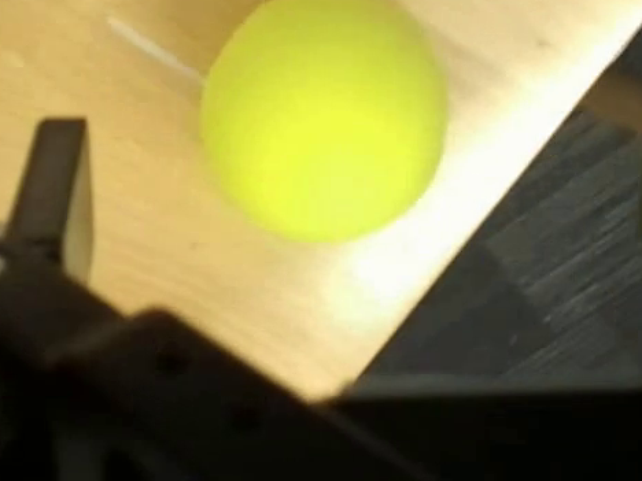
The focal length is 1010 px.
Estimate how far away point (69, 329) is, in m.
0.10
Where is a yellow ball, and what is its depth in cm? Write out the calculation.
Location: (327, 82)
Edges: (202, 114), (446, 114)
Span in pixels = 446 - 202 = 244 px
True span: about 5.6 cm
Distance = focal length * true span / span in pixels = 1010 * 5.6 / 244 = 23.2 cm
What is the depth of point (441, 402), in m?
0.09
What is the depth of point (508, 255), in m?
1.31
